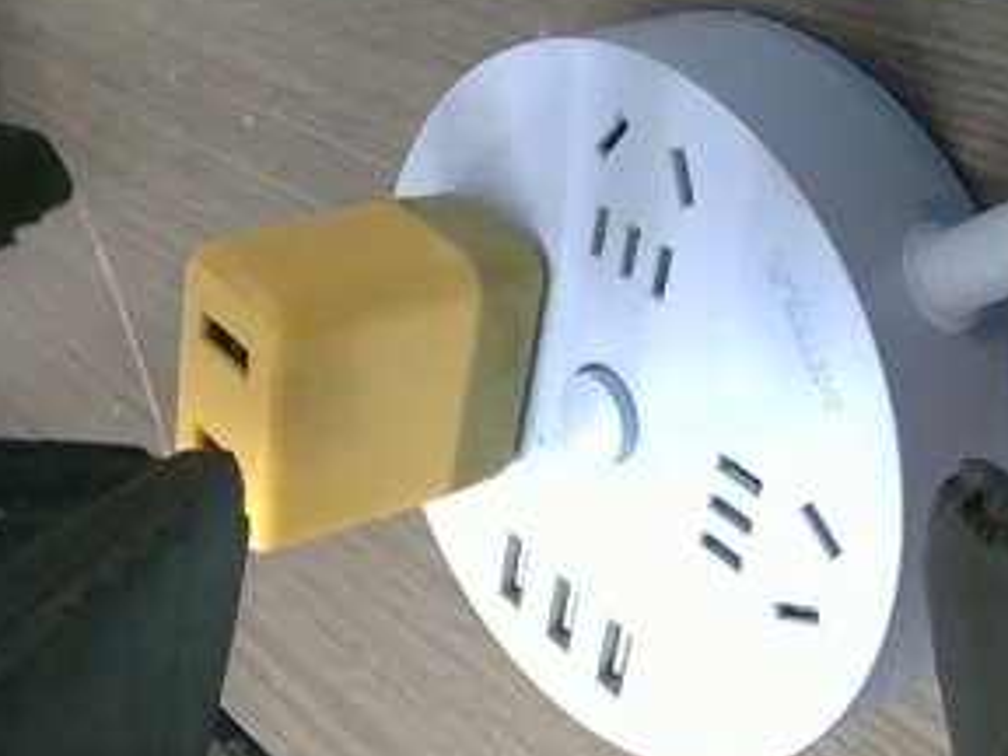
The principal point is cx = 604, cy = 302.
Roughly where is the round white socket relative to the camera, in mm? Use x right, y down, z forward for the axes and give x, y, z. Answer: 12, 33, 209
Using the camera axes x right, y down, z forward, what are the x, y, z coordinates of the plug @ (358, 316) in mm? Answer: -32, 2, 197
